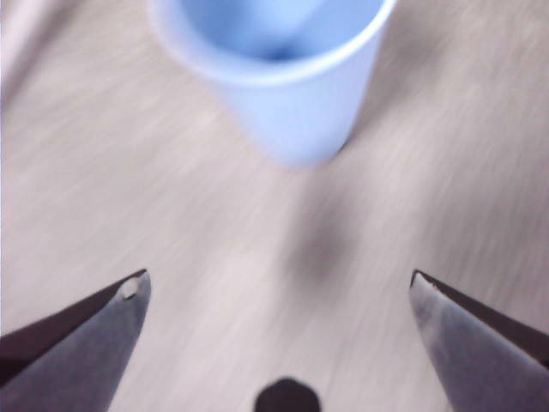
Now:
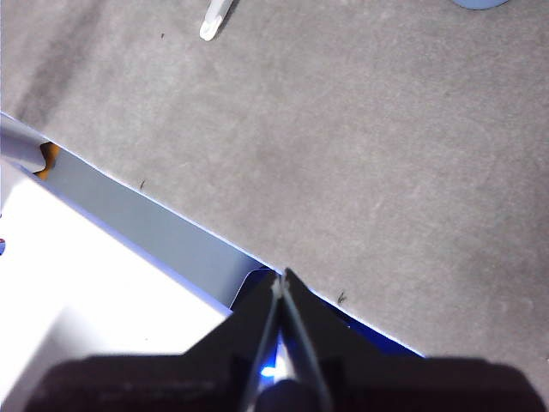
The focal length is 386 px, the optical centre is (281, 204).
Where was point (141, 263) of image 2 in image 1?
out of view
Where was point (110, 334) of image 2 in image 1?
out of view
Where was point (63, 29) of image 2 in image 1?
out of view
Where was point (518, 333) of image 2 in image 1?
out of view
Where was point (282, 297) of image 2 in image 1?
on the gripper
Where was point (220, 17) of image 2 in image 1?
out of view
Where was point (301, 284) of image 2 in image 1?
on the gripper
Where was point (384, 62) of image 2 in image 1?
[201, 216]
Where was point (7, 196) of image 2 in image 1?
out of view
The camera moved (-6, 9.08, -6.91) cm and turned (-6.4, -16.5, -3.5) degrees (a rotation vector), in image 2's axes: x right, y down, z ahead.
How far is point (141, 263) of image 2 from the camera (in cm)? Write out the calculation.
Match in image 1: out of view, so can't triangulate
Depth by eye ≈ 36.1 cm
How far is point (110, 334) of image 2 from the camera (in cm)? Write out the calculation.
Match in image 1: out of view, so can't triangulate
Depth by eye ≈ 35.9 cm
